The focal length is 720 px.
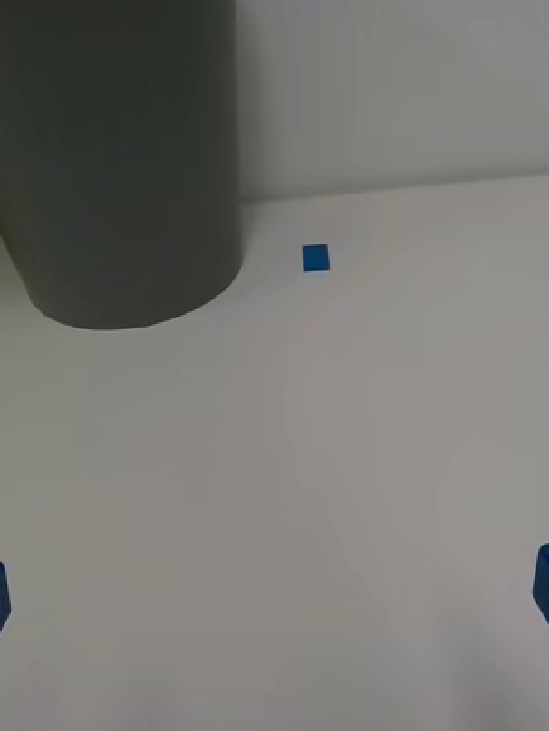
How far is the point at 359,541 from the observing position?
316 millimetres

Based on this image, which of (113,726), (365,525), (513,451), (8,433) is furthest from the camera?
(8,433)

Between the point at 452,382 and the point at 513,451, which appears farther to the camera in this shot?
the point at 452,382

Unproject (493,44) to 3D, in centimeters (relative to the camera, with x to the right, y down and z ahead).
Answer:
(16.5, -24.2, 53.5)

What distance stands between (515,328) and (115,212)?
0.811 ft

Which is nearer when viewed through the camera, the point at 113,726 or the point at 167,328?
the point at 113,726

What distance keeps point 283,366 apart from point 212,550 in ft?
0.444

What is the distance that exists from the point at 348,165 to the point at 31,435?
1.142ft

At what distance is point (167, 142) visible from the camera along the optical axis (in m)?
0.399

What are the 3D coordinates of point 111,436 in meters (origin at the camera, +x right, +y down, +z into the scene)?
(-0.088, 0.039, 0.384)

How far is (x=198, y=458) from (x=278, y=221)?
0.265 meters

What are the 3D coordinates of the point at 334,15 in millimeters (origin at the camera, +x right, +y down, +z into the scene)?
(43, -255, 518)

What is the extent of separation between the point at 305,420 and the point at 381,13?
323mm

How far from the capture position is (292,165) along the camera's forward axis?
59.1 cm

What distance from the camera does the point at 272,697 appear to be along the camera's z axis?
26.3 cm

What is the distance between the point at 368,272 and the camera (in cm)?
49.8

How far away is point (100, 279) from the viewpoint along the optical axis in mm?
440

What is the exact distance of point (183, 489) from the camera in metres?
0.349

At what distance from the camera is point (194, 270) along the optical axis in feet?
1.512

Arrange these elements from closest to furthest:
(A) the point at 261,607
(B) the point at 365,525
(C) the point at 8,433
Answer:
(A) the point at 261,607 < (B) the point at 365,525 < (C) the point at 8,433

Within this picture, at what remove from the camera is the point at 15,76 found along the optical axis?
13.90 inches

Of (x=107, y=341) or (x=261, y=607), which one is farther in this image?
(x=107, y=341)

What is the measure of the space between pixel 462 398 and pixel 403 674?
0.537 feet
